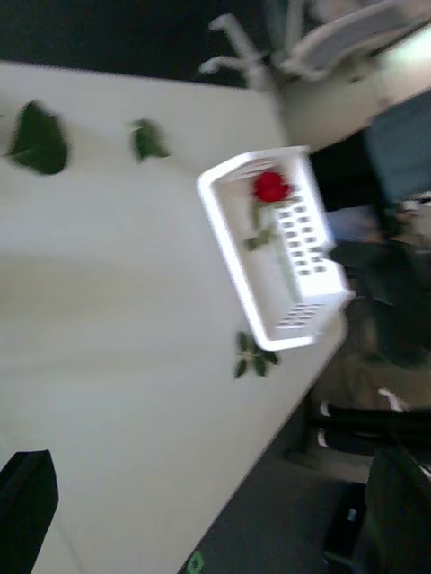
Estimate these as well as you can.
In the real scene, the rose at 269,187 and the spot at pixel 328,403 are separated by 6.8 feet, point to point.
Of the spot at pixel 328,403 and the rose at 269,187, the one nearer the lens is the rose at 269,187.
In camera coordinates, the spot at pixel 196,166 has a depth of 2.2 feet.
